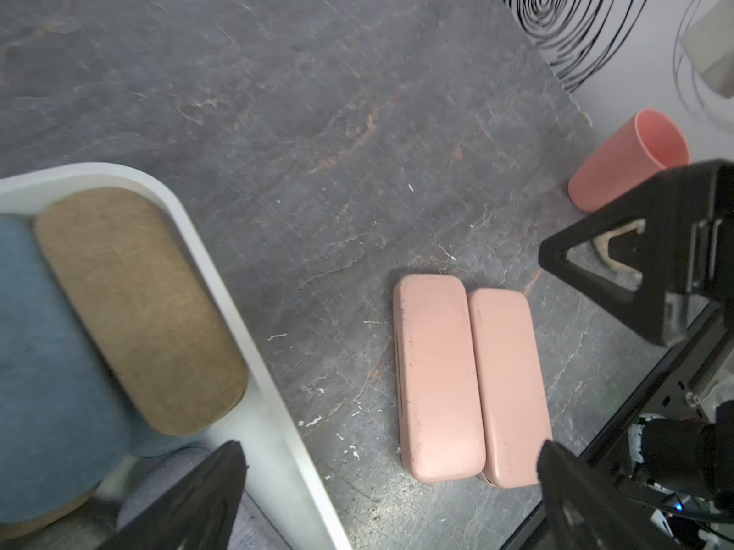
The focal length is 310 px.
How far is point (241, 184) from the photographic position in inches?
12.03

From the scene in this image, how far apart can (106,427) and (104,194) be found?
134 millimetres

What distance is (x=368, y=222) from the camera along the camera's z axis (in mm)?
322

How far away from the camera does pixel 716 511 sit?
0.26m

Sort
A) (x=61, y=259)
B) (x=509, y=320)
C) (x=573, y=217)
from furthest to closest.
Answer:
1. (x=573, y=217)
2. (x=509, y=320)
3. (x=61, y=259)

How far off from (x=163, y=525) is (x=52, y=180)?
9.01 inches

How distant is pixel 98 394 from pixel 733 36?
0.72 metres

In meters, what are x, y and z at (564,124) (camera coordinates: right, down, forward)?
(0.298, -0.211, 0.439)

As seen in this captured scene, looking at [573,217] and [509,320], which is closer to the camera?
[509,320]

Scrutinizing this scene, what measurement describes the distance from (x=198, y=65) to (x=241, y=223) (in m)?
0.17

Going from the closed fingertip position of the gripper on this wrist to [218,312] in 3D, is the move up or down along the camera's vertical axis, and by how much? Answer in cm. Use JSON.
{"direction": "up", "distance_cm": 2.7}

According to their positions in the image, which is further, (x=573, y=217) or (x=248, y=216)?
(x=573, y=217)

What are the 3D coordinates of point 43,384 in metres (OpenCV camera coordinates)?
(-0.164, 0.053, 0.172)

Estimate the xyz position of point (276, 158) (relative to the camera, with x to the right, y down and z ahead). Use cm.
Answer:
(-9.0, -11.0, 32.1)

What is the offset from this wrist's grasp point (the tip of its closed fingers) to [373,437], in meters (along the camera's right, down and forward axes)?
(-0.002, 0.079, 0.168)

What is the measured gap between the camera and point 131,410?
0.19 metres

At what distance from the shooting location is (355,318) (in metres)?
0.29

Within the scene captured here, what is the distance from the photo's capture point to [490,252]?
343 millimetres

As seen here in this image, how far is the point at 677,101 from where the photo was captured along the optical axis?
0.41 m

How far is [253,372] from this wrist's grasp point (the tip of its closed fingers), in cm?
13.0

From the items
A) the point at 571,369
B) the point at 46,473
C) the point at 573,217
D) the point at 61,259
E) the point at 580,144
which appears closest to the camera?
the point at 46,473

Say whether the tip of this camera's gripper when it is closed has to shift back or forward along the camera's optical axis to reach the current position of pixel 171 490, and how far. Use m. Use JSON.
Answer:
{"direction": "back", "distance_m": 0.019}

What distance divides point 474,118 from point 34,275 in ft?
1.43

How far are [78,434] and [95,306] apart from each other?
0.210 ft

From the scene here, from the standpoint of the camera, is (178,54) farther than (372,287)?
Yes

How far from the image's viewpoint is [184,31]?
34.4 centimetres

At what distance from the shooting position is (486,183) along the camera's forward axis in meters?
0.37
